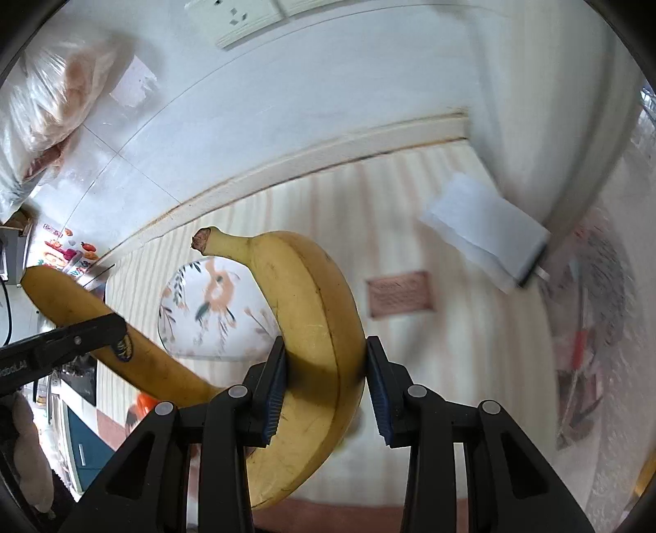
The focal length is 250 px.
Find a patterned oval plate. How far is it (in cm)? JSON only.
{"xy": [215, 313], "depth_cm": 35.9}
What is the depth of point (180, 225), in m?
0.496
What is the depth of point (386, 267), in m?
0.299
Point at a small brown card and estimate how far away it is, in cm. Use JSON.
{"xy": [404, 293], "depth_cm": 28.0}
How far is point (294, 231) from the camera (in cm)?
36.8
